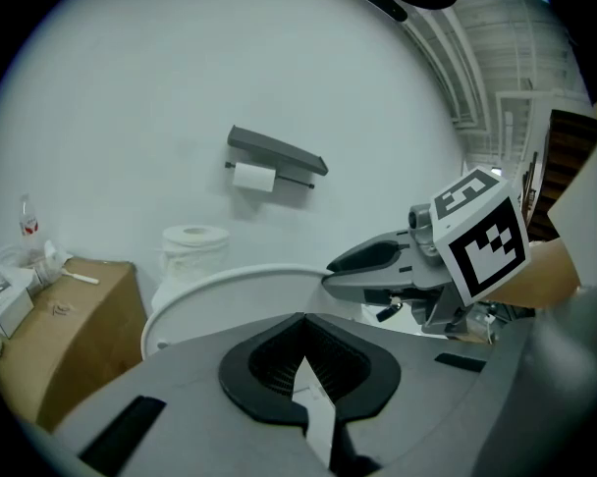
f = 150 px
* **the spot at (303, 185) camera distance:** 47.3 cm.
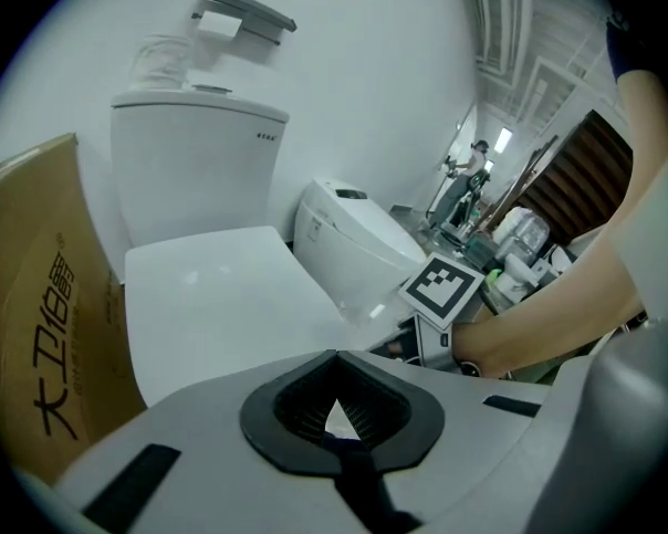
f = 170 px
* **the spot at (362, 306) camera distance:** 91.2 cm.
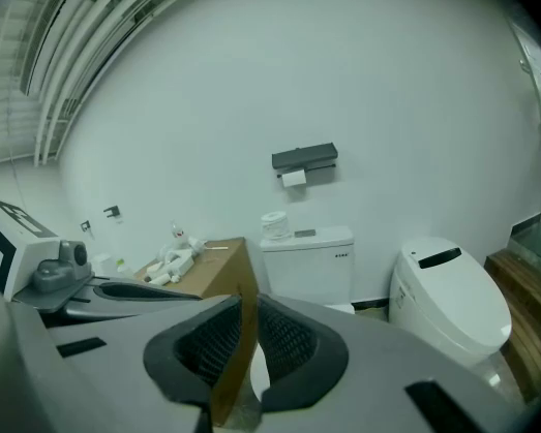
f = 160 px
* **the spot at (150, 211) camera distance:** 99.4 cm.
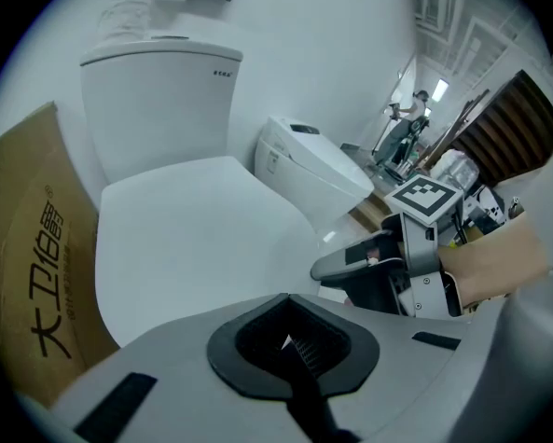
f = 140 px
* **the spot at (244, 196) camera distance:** 31.3 cm.
